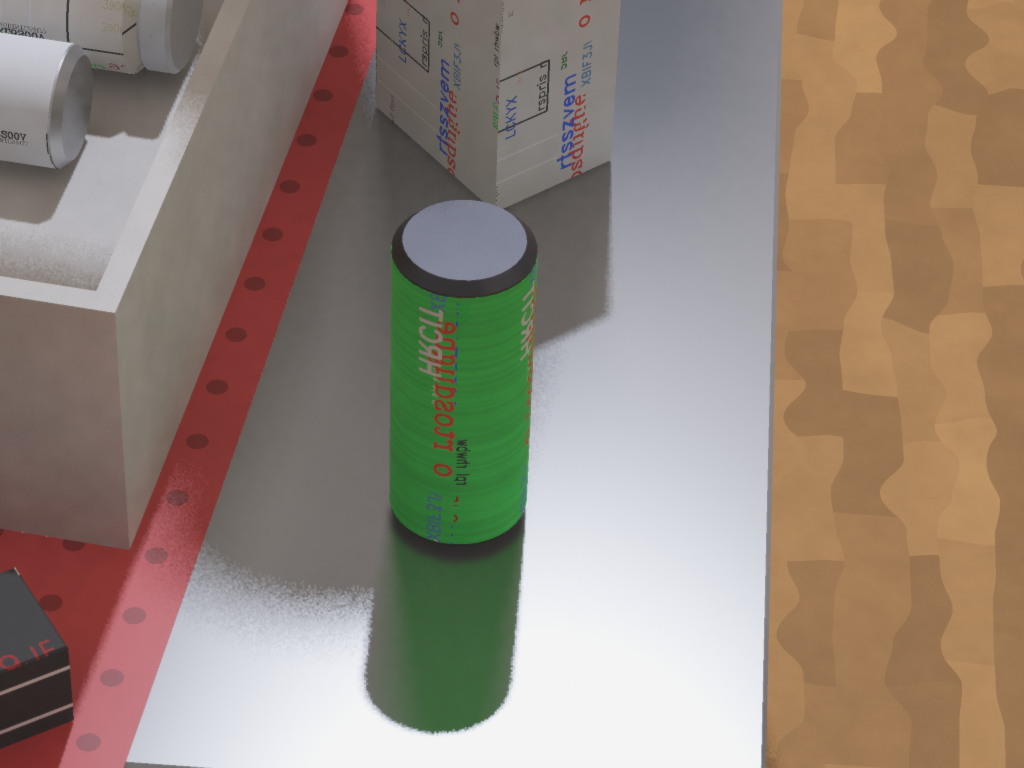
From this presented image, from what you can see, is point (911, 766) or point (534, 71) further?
point (911, 766)

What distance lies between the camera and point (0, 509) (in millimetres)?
1365

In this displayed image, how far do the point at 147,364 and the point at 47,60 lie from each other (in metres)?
0.204

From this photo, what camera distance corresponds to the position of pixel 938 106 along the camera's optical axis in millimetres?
2887

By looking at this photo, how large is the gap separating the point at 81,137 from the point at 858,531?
1.106 m

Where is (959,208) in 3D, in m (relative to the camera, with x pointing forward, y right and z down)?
(2.793, 0.347, -0.136)

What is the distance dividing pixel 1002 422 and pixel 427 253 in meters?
1.380

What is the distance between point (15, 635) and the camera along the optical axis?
1.277 meters

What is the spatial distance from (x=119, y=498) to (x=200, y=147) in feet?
0.458

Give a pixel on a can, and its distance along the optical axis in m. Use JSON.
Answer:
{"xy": [461, 371], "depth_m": 1.306}

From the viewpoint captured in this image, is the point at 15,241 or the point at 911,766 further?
the point at 911,766

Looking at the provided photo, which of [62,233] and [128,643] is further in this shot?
[62,233]

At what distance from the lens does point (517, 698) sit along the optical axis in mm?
1316

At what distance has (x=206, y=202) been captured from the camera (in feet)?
4.603

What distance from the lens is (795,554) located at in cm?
250.9

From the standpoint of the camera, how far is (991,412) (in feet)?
8.604

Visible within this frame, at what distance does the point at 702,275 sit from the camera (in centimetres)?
149.3

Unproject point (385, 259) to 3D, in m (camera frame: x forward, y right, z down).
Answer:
(1.495, -0.053, -0.052)
